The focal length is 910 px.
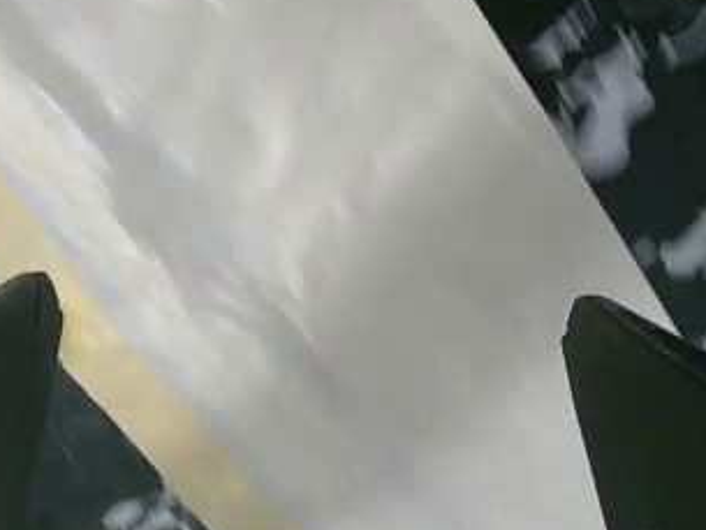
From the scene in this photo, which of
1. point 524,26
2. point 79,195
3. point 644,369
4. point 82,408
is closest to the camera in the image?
point 644,369

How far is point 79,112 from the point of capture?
26.1cm

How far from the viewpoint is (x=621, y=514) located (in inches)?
5.04

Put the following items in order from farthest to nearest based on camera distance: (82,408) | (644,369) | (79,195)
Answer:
(82,408) > (79,195) > (644,369)

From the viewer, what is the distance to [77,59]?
254mm

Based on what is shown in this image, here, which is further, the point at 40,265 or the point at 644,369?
the point at 40,265

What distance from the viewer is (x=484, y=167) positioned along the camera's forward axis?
266 mm

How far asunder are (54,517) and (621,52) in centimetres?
24.4

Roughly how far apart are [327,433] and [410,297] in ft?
0.187

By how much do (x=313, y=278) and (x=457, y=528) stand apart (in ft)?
0.344

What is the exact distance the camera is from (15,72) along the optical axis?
0.256 metres

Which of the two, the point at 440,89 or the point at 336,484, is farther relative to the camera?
the point at 336,484

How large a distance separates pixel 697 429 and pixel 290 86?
0.179 meters

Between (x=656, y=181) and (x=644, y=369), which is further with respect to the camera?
(x=656, y=181)

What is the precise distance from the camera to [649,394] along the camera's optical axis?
0.382ft

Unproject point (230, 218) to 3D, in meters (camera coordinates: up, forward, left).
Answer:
(0.014, 0.274, 0.037)

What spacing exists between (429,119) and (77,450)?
0.164 m

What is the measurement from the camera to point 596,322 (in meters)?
0.138

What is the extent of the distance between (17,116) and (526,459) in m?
0.195

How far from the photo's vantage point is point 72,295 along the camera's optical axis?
28.6 cm

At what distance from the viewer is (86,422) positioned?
30.5 cm

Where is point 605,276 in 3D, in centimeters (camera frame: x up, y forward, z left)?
(-0.3, 28.0, -7.6)

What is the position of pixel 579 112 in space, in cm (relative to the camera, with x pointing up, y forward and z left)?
(4.4, 25.9, -6.4)
